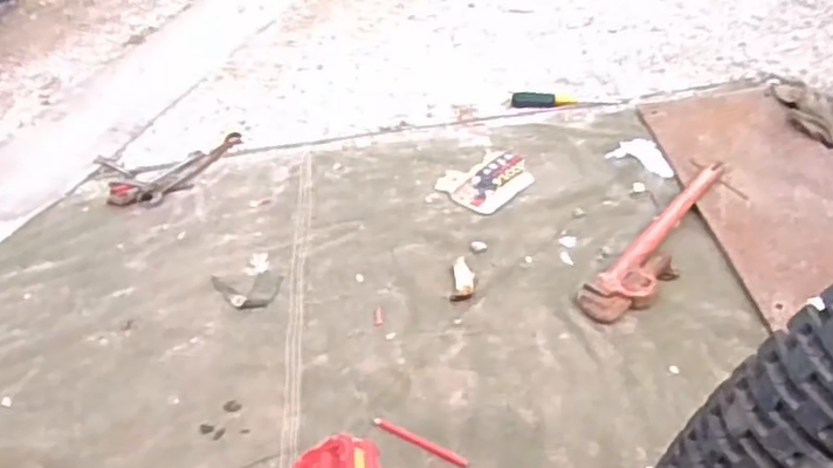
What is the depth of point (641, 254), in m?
1.158
